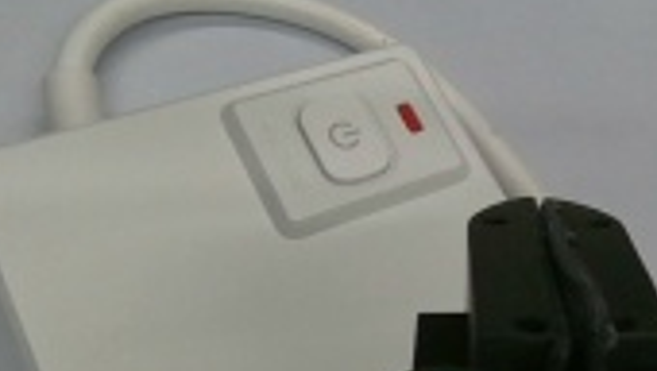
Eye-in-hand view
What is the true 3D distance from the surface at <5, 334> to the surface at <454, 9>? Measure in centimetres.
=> 13 cm.
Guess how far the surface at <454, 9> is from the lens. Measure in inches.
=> 8 in.
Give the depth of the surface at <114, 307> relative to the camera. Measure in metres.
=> 0.14 m.
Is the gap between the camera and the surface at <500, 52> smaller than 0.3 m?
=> Yep.
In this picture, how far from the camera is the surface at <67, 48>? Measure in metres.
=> 0.18 m.
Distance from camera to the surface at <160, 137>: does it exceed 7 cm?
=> Yep.
